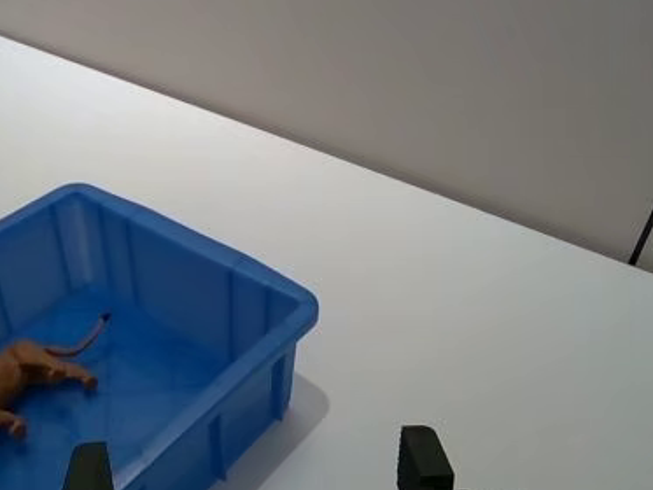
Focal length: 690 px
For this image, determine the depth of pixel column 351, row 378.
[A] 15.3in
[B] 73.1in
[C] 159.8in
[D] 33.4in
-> [A]
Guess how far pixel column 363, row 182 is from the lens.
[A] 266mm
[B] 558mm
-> [B]
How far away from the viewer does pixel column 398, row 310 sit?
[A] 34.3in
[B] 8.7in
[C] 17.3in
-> [C]
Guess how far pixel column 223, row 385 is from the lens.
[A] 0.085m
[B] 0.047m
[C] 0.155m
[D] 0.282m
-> [D]
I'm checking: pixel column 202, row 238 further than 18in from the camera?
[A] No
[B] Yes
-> [A]
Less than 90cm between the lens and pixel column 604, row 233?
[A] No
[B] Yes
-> [B]
